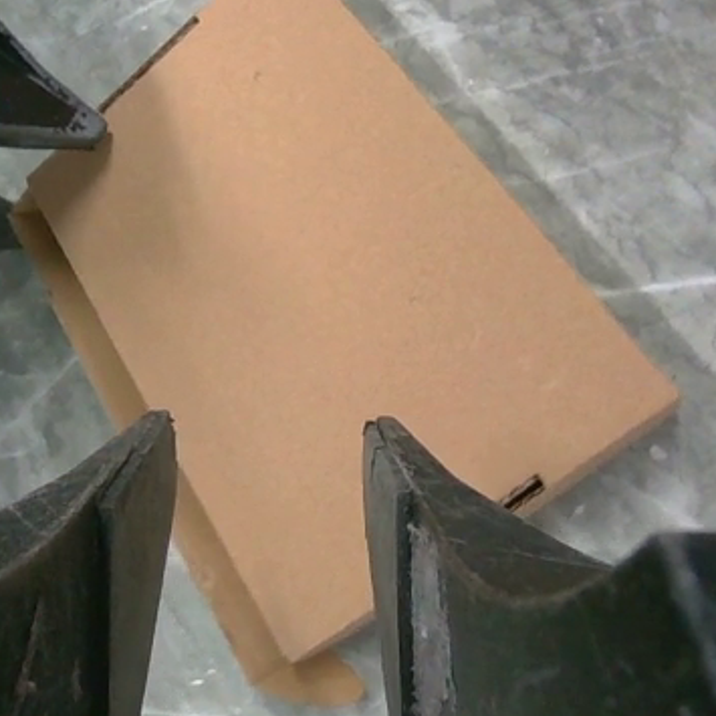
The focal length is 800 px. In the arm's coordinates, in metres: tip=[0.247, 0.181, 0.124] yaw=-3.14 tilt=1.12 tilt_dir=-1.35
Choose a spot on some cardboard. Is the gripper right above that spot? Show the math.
Cardboard: at (295, 263)
Going straight down, the gripper lands at: (441, 450)
Gap right in the picture ≈ -0.036 m
Gap up in the picture ≈ 0.057 m
Picture right, in the arm's axes = (cos(yaw), sin(yaw)) = (cos(-3.14), sin(-3.14)) = (-1.000, -0.002)
Picture up, in the arm's axes = (-sin(yaw), cos(yaw)) = (0.002, -1.000)
Move = gap right · picture right + gap up · picture up = -0.036 · (-1.000, -0.002) + 0.057 · (0.002, -1.000) = (0.036, -0.057) m
Target = tip + move = (0.247, 0.181) + (0.036, -0.057) = (0.283, 0.124) m
Length of the move = √(0.036² + (-0.057)²) = 0.067 m
Lined up (within 0.02 m)? 0.067 ≥ 0.02, so no
